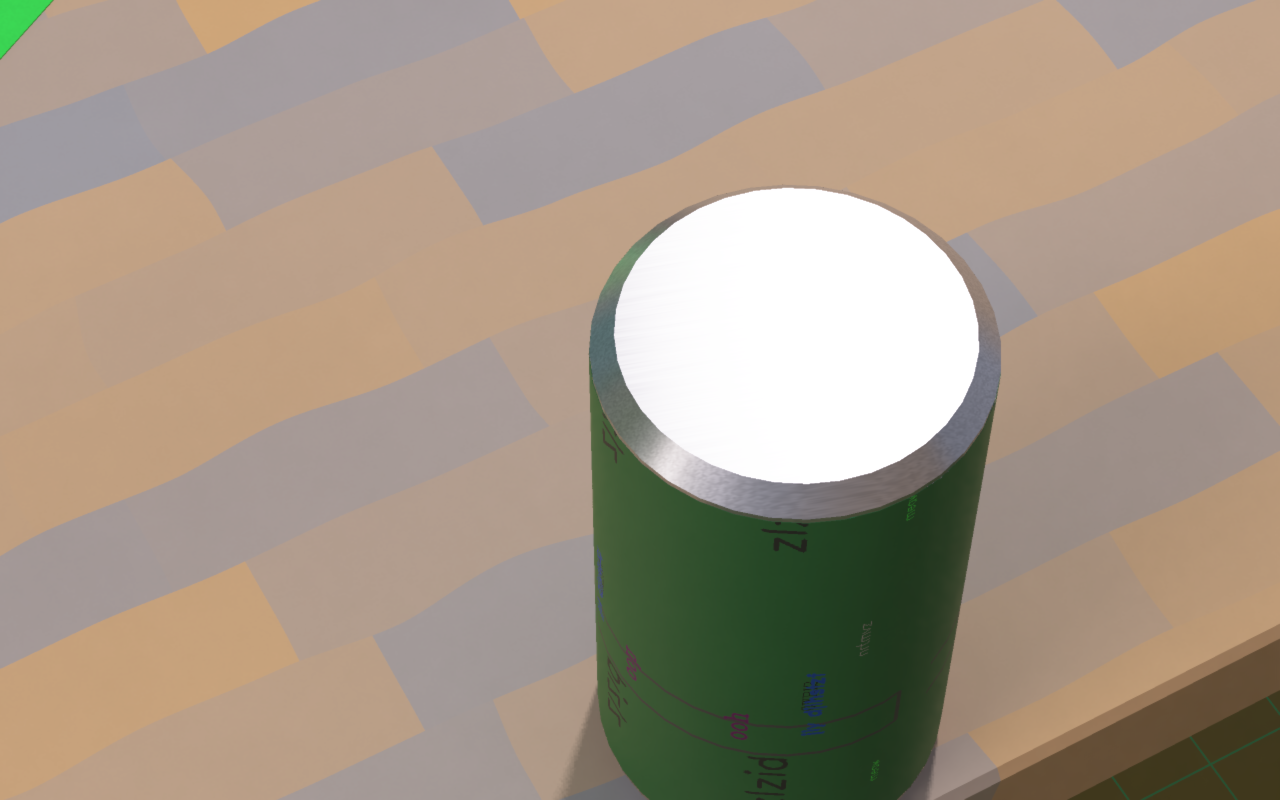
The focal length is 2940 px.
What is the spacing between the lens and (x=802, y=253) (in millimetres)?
476

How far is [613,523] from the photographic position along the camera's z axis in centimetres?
48.6

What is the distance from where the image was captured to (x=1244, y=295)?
0.62 m

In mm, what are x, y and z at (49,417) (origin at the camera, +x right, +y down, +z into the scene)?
(-122, 4, 605)

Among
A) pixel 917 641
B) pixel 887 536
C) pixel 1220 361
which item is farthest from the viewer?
pixel 1220 361

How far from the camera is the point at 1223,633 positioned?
1.890 ft

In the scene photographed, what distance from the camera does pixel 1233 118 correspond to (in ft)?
2.13

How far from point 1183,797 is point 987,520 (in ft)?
3.09

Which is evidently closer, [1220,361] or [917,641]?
[917,641]

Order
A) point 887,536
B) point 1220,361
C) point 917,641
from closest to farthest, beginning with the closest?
point 887,536 < point 917,641 < point 1220,361

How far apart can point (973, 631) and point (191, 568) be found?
155 millimetres

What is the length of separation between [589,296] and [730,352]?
0.528ft

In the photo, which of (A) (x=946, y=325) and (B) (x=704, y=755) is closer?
(A) (x=946, y=325)

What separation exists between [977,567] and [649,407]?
0.15 m

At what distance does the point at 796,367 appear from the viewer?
463 millimetres

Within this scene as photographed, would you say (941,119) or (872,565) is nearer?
(872,565)

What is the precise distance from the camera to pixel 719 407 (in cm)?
45.9

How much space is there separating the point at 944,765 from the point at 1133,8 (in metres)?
0.20

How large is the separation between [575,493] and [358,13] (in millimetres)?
140

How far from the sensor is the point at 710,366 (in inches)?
18.23

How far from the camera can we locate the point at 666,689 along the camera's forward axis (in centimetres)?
51.0

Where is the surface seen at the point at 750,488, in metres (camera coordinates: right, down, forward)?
(0.017, 0.014, 0.451)

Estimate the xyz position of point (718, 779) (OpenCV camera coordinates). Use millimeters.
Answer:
(14, 68, 526)
